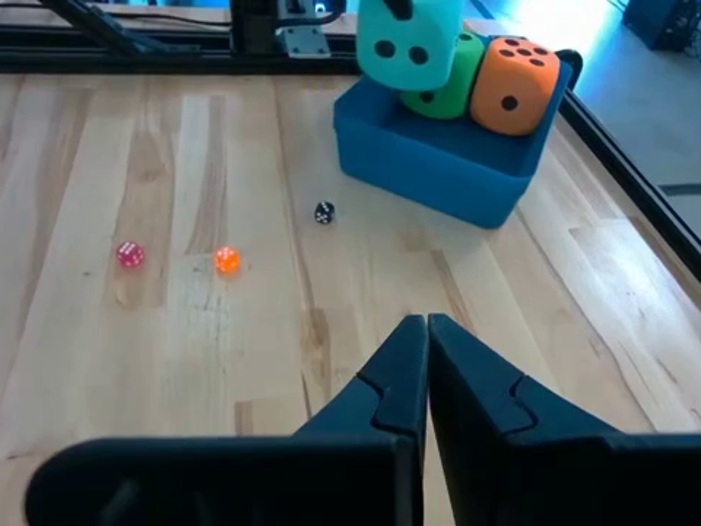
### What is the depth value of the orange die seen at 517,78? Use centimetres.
48.7 centimetres

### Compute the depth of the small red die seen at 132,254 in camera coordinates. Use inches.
13.9 inches

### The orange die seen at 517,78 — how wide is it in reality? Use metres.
0.079 metres

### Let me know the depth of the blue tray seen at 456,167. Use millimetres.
393 millimetres

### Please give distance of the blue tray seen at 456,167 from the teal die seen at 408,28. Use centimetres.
11.4 centimetres

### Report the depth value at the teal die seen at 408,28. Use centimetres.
37.0 centimetres

